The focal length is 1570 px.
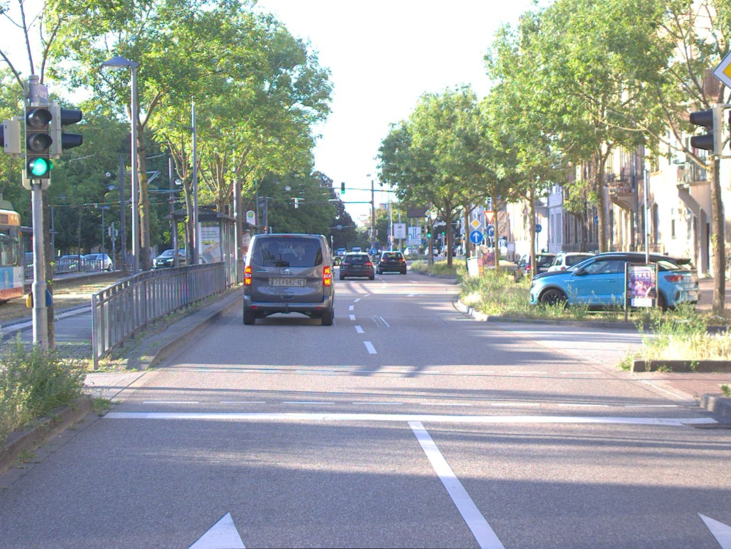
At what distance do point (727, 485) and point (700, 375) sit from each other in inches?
358

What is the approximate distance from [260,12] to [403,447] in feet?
68.3

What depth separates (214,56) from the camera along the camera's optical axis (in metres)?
32.3

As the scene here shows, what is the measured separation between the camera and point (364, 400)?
16.4m

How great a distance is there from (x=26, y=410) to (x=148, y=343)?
1215 cm

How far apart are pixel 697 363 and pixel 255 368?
5.66 m

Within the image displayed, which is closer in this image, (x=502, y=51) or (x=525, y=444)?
(x=525, y=444)

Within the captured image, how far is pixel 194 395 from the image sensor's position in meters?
16.7

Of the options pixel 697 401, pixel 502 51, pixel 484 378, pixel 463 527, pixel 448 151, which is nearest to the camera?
pixel 463 527

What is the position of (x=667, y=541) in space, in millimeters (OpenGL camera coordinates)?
(1627, -1429, -8479)

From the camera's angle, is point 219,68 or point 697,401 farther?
point 219,68

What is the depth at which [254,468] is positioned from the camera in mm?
11116

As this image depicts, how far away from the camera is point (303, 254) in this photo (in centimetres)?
3107

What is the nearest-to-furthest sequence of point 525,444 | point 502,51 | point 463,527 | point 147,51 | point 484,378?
point 463,527, point 525,444, point 484,378, point 147,51, point 502,51

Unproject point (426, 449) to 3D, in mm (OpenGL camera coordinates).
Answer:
(481, -1370, -12379)

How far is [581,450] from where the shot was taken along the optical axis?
12.5m

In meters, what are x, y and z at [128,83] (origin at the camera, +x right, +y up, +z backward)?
(-4.57, 3.64, -30.09)

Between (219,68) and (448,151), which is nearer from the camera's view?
(219,68)

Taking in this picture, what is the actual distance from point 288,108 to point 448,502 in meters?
48.4

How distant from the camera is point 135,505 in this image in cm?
947

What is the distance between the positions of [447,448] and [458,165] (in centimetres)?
5996

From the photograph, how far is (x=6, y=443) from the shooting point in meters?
10.2

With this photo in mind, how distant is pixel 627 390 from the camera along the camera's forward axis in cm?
1775
